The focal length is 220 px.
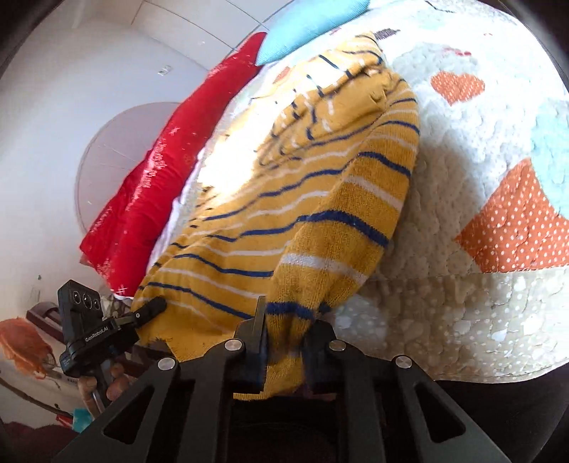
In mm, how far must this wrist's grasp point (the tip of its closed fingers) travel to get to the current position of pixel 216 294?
104

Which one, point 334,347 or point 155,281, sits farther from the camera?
point 155,281

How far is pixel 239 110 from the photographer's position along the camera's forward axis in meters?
0.57

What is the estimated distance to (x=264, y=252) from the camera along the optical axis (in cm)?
19.6

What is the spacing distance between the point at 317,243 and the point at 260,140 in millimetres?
258

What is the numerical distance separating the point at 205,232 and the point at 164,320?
5.25 inches

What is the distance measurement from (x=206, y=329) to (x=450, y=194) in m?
0.23

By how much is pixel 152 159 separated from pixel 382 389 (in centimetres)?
81.8

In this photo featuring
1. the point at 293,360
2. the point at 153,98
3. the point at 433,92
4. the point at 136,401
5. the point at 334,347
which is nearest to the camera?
the point at 136,401

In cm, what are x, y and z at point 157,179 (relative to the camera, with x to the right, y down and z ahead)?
(-39.9, -21.1, 60.1)

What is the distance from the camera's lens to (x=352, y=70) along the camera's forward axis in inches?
6.90

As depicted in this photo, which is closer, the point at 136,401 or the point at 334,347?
the point at 136,401

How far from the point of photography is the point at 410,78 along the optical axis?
148 millimetres

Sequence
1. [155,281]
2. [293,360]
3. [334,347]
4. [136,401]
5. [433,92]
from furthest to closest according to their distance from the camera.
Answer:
[155,281], [433,92], [293,360], [334,347], [136,401]

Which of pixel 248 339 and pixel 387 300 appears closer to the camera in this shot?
pixel 248 339

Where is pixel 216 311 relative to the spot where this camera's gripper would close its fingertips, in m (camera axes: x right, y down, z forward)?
(-0.063, 0.027, 0.069)

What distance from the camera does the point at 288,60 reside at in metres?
0.47

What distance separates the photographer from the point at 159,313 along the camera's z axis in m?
0.23

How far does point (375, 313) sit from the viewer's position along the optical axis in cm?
12.8

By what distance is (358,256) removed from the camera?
98 mm

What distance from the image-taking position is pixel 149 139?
133.5 centimetres

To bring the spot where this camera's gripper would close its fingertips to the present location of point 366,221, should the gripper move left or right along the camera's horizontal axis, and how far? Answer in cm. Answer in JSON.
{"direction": "right", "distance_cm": 3.9}

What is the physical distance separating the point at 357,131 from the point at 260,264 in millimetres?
148

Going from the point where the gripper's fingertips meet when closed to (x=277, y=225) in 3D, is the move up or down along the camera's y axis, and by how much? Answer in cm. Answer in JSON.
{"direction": "up", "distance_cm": 5.4}

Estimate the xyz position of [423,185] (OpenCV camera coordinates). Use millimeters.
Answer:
(95, -40, 119)

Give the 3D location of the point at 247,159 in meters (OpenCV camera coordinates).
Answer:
(-0.050, -0.129, 0.309)

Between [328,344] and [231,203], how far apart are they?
241 mm
